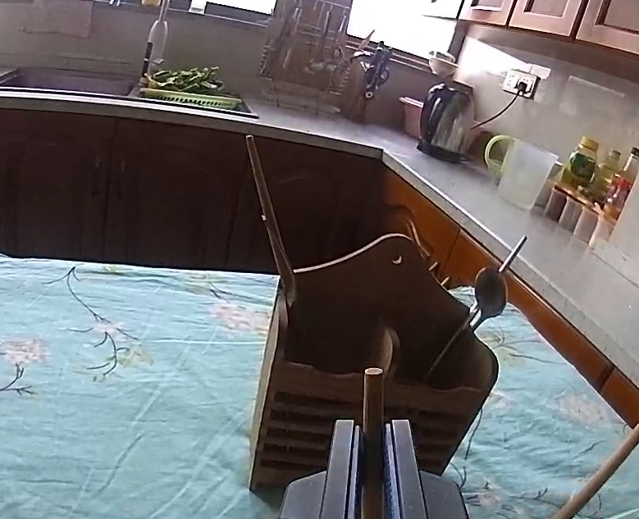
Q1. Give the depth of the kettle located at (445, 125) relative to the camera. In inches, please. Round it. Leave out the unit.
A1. 67

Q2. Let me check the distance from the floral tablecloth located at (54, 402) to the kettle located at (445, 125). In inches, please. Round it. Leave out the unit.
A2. 62

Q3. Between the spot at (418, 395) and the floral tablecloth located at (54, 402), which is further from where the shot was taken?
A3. floral tablecloth located at (54, 402)

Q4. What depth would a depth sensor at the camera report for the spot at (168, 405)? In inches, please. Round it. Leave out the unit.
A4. 17

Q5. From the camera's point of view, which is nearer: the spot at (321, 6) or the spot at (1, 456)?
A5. spot at (1, 456)

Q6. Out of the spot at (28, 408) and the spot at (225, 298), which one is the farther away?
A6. spot at (225, 298)

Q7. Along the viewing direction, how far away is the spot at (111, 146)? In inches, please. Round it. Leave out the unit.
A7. 48

